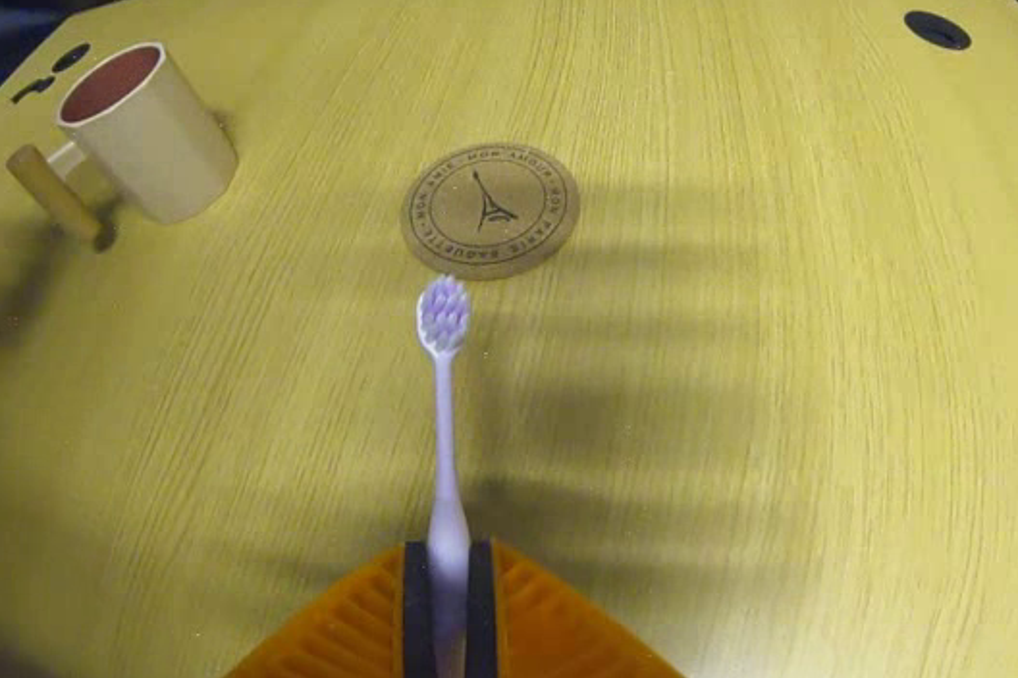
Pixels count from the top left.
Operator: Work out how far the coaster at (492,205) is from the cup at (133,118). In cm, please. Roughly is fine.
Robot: Straight line: 21 cm.
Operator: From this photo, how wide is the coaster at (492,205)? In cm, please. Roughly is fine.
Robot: 9 cm or so.
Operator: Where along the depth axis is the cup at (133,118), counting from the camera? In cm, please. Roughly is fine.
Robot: 31 cm, roughly.
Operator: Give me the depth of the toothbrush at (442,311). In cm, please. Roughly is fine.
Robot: Approximately 18 cm.
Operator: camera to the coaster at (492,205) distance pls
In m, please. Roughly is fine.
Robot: About 0.32 m.
